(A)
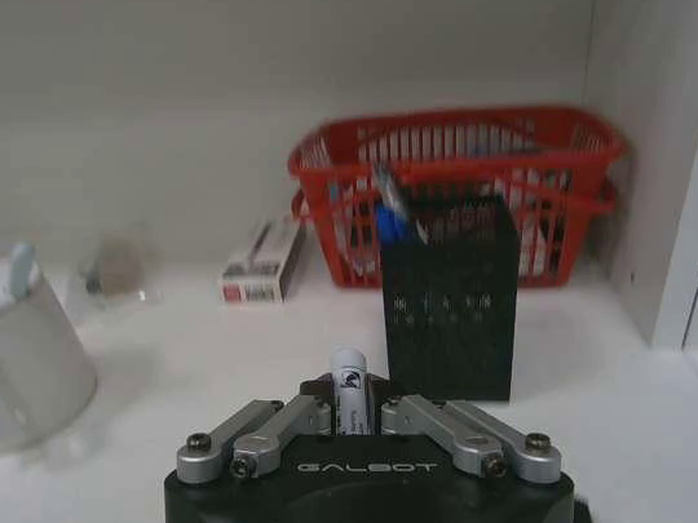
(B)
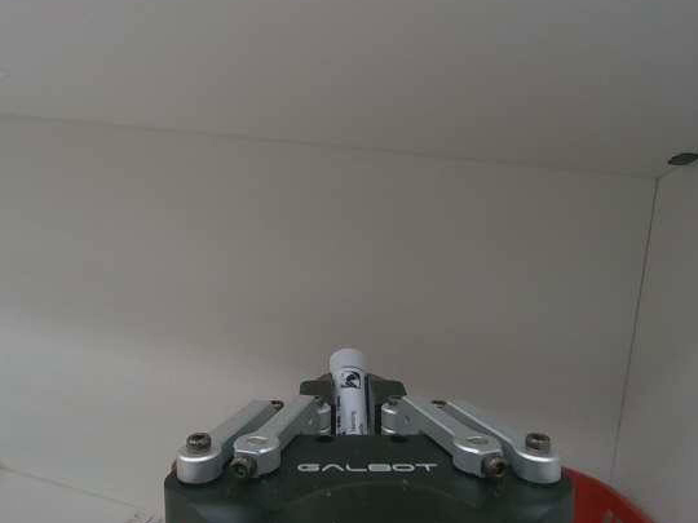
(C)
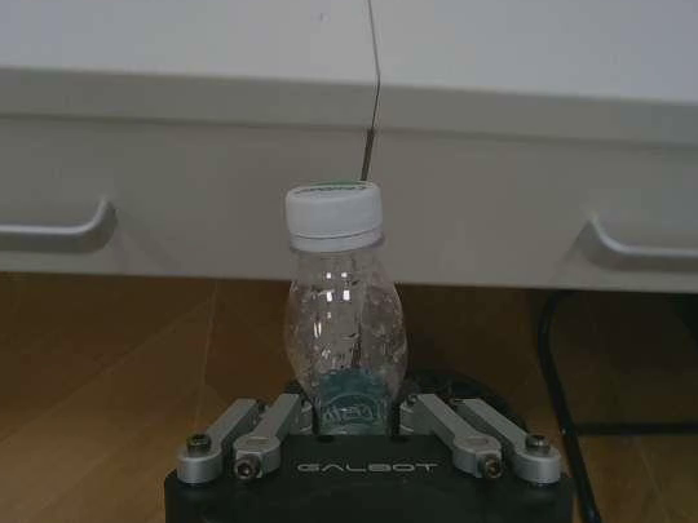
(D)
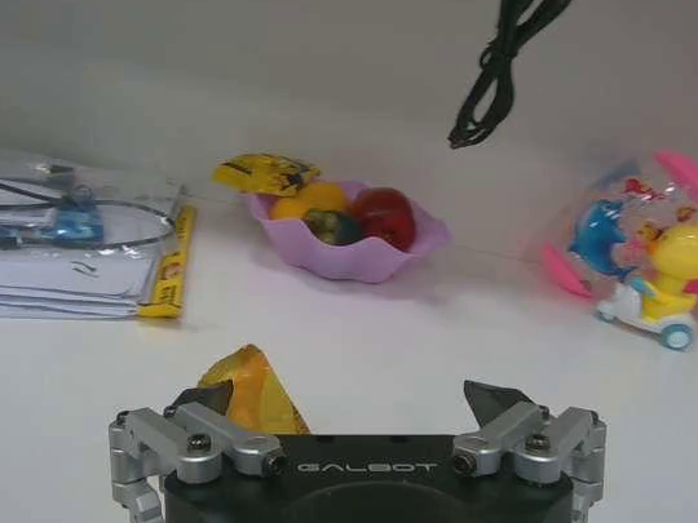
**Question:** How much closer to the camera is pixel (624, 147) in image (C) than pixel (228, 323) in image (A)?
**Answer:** 14.4 centimeters

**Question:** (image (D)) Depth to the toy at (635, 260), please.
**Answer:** 52.0 centimeters

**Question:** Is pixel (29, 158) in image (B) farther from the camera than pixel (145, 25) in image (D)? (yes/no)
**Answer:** no

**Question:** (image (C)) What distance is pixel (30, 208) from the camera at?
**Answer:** 28.5 centimeters

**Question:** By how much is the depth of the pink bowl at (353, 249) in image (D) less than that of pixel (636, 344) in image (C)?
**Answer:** 65.5 centimeters

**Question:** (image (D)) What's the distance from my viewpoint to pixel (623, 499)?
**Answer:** 28.8 centimeters

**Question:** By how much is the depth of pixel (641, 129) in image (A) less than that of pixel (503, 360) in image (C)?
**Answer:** 68.4 centimeters

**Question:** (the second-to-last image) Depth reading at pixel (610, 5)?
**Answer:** 28.5 centimeters

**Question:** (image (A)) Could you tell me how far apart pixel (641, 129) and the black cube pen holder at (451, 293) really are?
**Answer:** 19.1 centimeters

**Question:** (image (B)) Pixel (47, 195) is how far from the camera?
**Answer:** 40.9 centimeters

